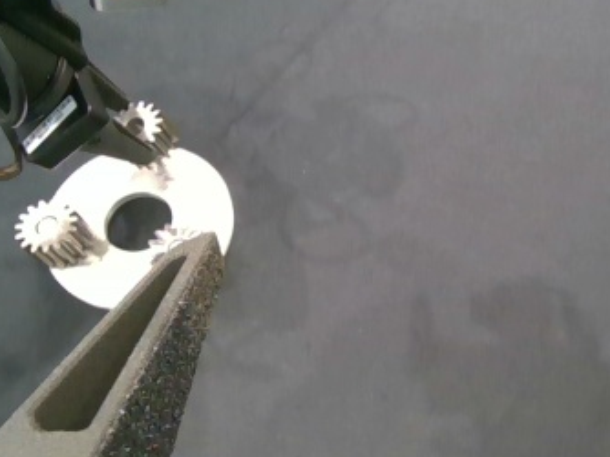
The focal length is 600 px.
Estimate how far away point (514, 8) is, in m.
0.554
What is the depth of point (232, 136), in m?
0.482
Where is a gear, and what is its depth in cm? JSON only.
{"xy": [55, 238], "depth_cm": 41.3}
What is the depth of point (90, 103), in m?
0.333
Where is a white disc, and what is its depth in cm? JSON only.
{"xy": [108, 181], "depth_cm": 44.9}
